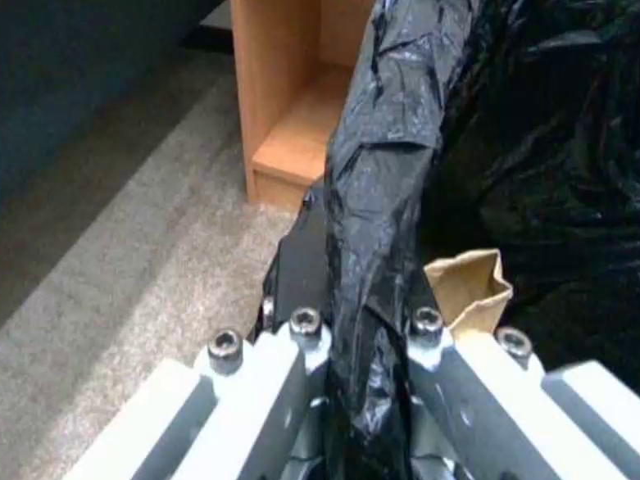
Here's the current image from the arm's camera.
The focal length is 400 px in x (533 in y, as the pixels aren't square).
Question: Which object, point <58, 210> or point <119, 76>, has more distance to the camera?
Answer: point <58, 210>

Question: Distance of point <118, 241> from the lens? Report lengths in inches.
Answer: 24.1 inches

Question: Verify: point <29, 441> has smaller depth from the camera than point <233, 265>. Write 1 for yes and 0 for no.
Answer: 1

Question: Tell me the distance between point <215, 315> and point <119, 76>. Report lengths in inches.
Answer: 10.4 inches

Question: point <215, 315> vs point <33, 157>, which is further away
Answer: point <215, 315>

